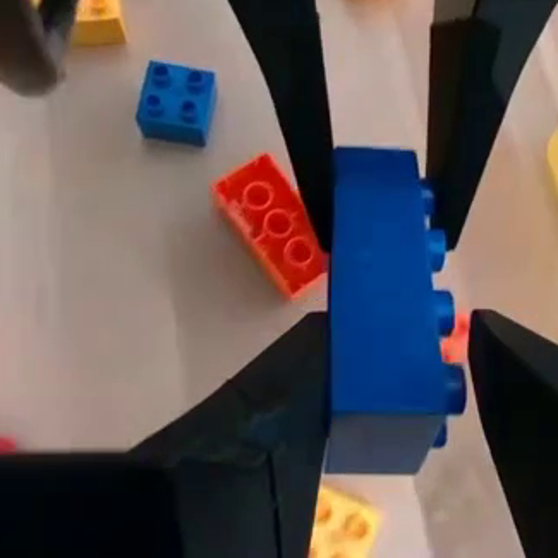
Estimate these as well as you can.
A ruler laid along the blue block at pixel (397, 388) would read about 0.069 m.
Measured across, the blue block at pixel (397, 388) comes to 0.023 m.
